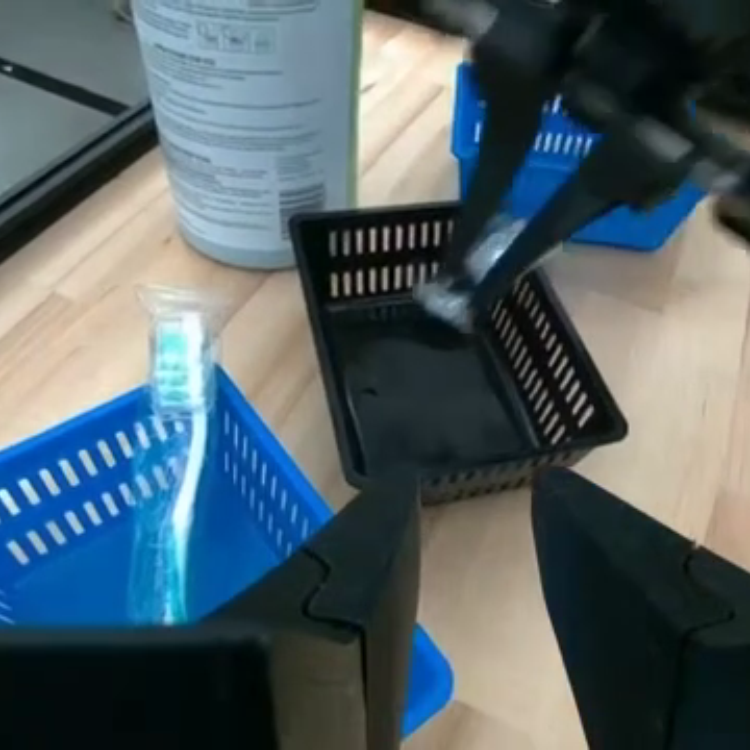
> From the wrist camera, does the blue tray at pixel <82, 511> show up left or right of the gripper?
Left, as far as I can tell.
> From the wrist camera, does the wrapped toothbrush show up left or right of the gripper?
Left, as far as I can tell.
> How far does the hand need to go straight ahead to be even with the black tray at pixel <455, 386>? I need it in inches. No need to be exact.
It's 9 in.
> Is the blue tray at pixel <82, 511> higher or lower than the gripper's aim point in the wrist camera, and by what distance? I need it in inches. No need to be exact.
Just 3 in down.
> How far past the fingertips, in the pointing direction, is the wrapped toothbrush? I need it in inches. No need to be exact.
5 in from the fingertips.
